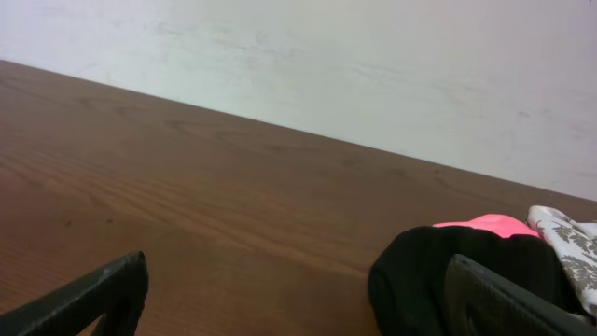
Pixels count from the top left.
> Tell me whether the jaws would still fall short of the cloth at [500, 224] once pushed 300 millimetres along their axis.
no
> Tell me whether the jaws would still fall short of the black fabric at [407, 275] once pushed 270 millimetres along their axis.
no
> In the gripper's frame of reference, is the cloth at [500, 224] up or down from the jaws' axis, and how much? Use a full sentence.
The up/down move of the end effector in its own frame that lines it up with the cloth at [500, 224] is 4.8 inches down.
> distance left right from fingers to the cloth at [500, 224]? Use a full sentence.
The side offset from the fingertips to the cloth at [500, 224] works out to 8.8 inches right.
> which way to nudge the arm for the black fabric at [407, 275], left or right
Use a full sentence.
Relative to my fingers, the black fabric at [407, 275] is on my right.
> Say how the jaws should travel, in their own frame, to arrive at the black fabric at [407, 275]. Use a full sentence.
The hand-frame displacement from the fingertips to the black fabric at [407, 275] is 4.0 inches right, 5.4 inches down and 5.5 inches forward.
